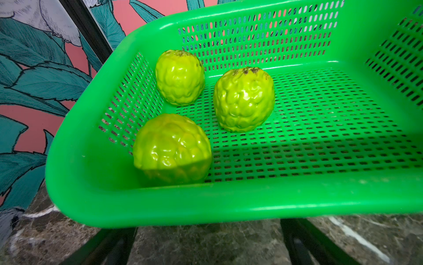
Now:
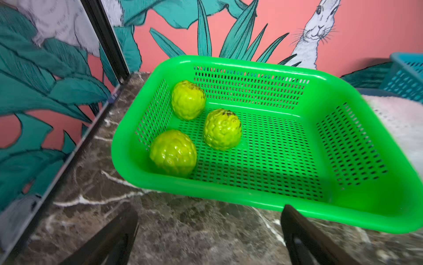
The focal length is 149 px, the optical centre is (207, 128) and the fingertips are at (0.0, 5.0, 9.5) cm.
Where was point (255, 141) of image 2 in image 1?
[286, 106]
